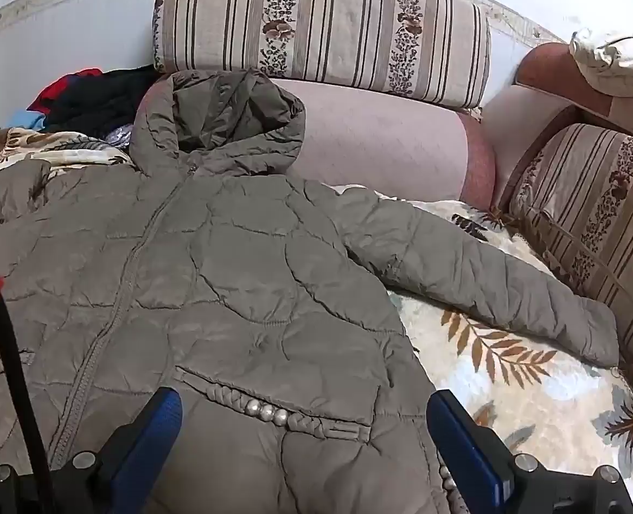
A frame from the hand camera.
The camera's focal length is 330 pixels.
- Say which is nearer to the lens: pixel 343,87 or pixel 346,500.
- Pixel 346,500
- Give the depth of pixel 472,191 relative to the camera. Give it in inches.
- About 26.6 in
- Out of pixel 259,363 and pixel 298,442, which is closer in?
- Pixel 298,442
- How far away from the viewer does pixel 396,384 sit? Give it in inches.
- About 8.8 in
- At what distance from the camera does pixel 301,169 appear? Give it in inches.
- About 25.2 in
